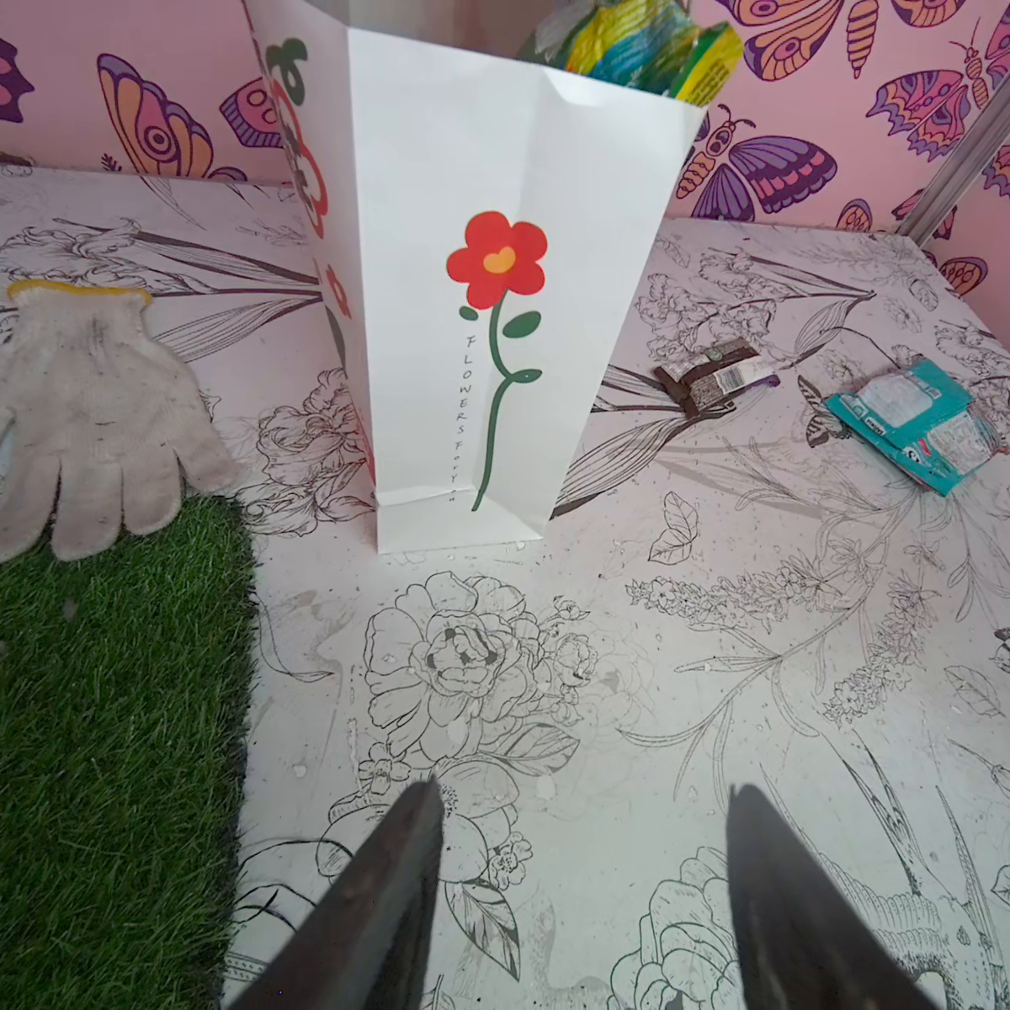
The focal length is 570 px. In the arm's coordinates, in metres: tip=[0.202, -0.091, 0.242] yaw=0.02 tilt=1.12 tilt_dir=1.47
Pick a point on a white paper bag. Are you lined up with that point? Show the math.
White paper bag: at (481, 173)
Where the gripper would land if it went straight down: (452, 904)
Error right in the picture ≈ -0.033 m, after correcting for the viewing angle (in raw pixels, the point is right of the landing spot)
Error up in the picture ≈ 0.184 m
Picture right, in the arm's axes = (cos(yaw), sin(yaw)) = (cos(0.02), sin(0.02)) = (1.000, 0.020)
Picture up, in the arm's axes = (-sin(yaw), cos(yaw)) = (-0.020, 1.000)
Move = error right · picture right + error up · picture up = -0.033 · (1.000, 0.020) + 0.184 · (-0.020, 1.000) = (-0.037, 0.183) m
Target = tip + move = (0.202, -0.091) + (-0.037, 0.183) = (0.165, 0.092) m
Distance to move = √((-0.037)² + 0.183²) = 0.187 m
Lined up (within 0.02 m)? 0.187 ≥ 0.02, so no
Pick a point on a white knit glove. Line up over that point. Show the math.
White knit glove: at (94, 394)
Where the gripper would land if it went straight down: (452, 904)
Error right in the picture ≈ -0.257 m
Error up in the picture ≈ 0.250 m
Picture right, in the arm's axes = (cos(yaw), sin(yaw)) = (cos(0.02), sin(0.02)) = (1.000, 0.020)
Picture up, in the arm's axes = (-sin(yaw), cos(yaw)) = (-0.020, 1.000)
Move = error right · picture right + error up · picture up = -0.257 · (1.000, 0.020) + 0.250 · (-0.020, 1.000) = (-0.262, 0.245) m
Target = tip + move = (0.202, -0.091) + (-0.262, 0.245) = (-0.060, 0.154) m
Distance to move = √((-0.262)² + 0.245²) = 0.359 m
Lined up before the move (within 0.02 m)? 0.359 ≥ 0.02, so no
